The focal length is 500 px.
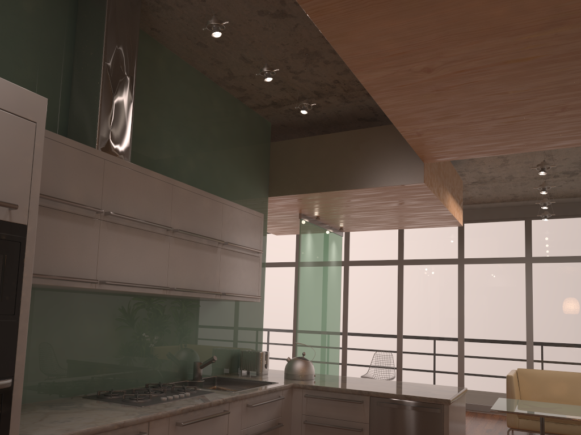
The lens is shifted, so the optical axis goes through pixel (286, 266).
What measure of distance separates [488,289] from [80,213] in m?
7.08

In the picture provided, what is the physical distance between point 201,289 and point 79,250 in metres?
1.04

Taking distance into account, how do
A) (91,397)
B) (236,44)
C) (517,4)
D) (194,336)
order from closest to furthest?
(517,4)
(91,397)
(236,44)
(194,336)

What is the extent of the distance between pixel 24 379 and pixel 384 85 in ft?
8.58

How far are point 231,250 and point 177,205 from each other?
687 millimetres

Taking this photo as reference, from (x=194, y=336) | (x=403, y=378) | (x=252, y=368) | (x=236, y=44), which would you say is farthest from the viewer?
(x=403, y=378)

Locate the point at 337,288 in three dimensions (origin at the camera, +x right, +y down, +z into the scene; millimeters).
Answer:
(691, 306, 6790)

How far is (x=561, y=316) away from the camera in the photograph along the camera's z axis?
761 centimetres

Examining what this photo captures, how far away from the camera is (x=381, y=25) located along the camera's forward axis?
2.34 m

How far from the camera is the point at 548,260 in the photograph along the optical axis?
306 inches

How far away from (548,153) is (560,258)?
255 cm

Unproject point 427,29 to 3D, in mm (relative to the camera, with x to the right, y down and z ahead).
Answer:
(665, -1118, 2365)

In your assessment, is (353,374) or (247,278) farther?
(353,374)

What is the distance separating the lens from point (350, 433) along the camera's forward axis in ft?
12.1

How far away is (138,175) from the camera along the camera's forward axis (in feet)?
9.67

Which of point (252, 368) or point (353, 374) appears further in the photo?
point (353, 374)

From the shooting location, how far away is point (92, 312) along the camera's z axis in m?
3.11

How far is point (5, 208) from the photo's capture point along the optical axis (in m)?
1.89

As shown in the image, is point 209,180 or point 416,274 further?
point 416,274

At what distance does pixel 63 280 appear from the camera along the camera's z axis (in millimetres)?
2488

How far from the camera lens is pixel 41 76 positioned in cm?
282

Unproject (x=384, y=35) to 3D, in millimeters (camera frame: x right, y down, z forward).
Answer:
(476, -1118, 2423)

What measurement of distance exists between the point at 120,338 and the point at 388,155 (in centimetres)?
279
